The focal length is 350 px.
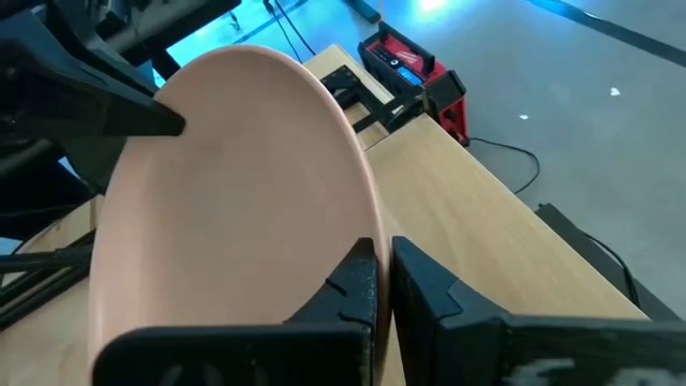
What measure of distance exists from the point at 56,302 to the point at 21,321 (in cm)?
6.4

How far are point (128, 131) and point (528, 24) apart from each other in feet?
6.81

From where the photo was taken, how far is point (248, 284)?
16.4cm

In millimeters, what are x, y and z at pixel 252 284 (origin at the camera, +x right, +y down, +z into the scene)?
(-46, 43, 163)

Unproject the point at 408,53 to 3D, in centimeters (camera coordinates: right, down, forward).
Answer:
(22.6, -53.7, 132.4)

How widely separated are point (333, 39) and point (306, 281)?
7.795 feet

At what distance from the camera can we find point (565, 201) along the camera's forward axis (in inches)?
48.91

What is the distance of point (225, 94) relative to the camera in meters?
0.17

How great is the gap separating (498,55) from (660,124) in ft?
2.45

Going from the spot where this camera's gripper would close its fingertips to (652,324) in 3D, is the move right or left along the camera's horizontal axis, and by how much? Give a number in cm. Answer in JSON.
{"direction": "right", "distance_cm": 2.2}

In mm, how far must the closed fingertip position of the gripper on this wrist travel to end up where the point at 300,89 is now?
69

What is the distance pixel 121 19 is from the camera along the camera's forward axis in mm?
696

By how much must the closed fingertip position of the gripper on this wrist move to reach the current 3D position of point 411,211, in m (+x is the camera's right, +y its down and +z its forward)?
(0.038, -0.005, 0.164)

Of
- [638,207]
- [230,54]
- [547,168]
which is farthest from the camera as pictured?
[547,168]

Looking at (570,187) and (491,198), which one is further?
(570,187)

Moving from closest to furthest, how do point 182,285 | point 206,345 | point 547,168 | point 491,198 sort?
point 206,345 → point 182,285 → point 491,198 → point 547,168

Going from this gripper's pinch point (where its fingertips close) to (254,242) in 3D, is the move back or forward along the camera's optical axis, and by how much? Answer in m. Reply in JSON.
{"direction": "forward", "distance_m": 0.054}

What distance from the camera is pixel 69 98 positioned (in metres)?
0.16

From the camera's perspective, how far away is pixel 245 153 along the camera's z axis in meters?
0.17

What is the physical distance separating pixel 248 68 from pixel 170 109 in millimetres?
63

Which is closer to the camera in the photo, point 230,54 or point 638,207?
point 230,54

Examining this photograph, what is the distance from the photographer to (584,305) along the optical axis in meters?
0.20

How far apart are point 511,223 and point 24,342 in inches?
28.42

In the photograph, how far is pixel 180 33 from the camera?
71.8 cm

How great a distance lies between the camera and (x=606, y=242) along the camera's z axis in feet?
3.70

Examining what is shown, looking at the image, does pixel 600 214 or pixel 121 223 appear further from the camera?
pixel 600 214

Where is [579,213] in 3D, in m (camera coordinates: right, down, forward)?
(0.800, 0.069, 1.203)
